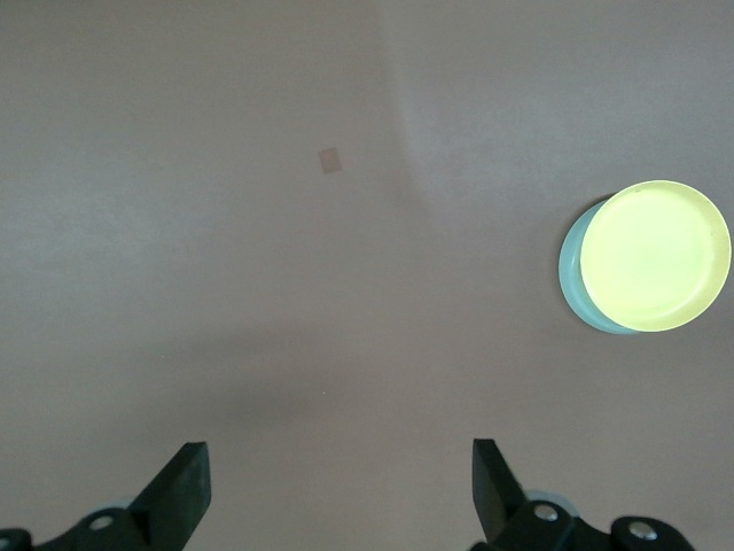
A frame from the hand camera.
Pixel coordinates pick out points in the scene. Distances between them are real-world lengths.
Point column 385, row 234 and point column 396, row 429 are 26 cm apart.
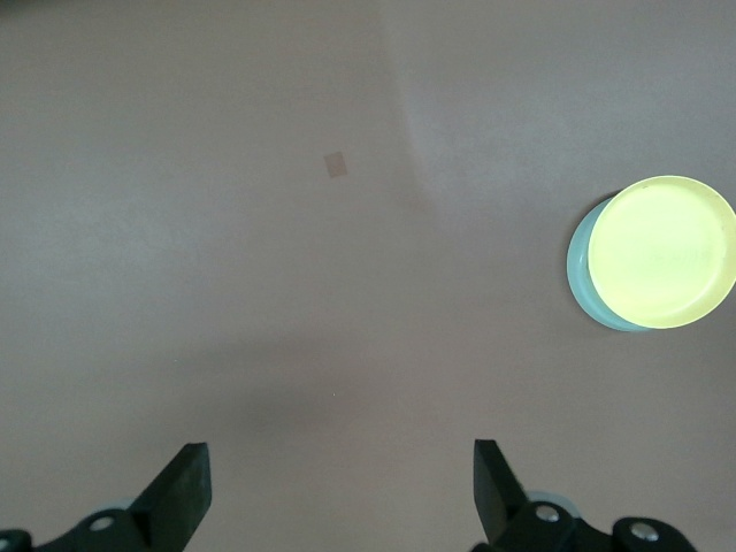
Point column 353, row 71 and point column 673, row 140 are 41 cm apart.
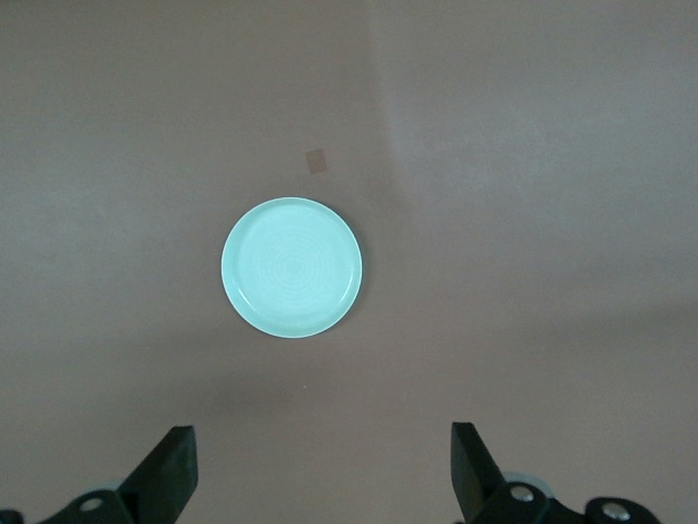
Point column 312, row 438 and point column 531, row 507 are 54 cm apart.
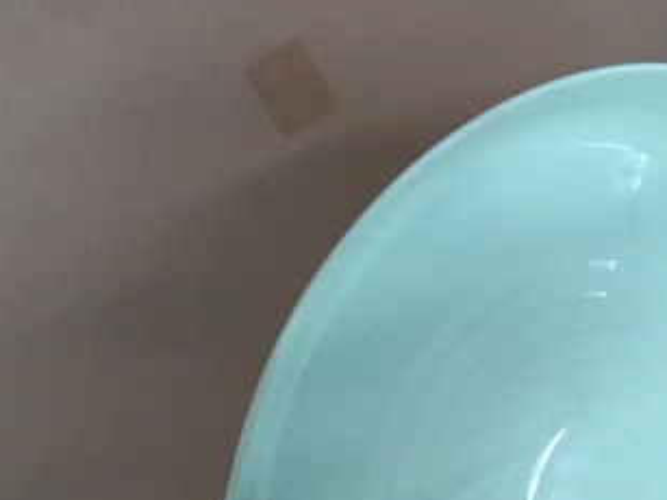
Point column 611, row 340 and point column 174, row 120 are 19 cm apart.
